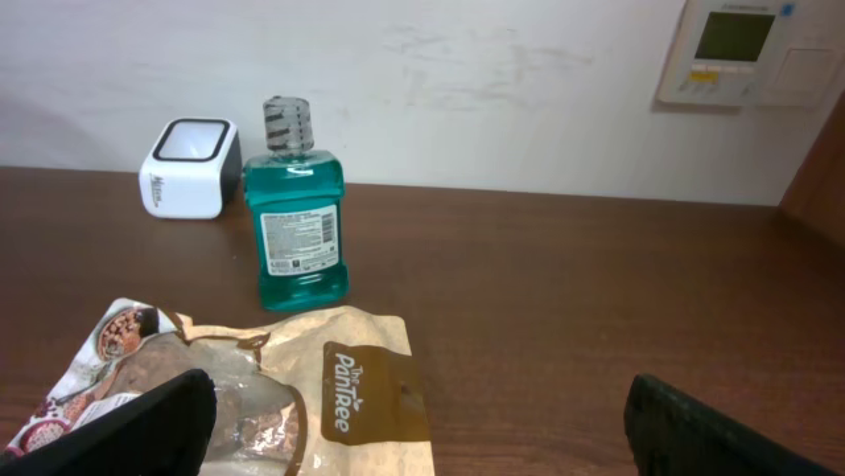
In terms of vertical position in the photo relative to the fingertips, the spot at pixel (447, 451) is further down.
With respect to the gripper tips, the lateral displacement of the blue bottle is 0.094 m left.
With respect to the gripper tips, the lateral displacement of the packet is 0.064 m left.
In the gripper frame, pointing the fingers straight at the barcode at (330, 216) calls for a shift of 0.073 m left and 0.057 m down.
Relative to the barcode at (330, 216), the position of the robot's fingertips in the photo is lower.
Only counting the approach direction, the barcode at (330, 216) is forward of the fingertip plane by 0.249 m.
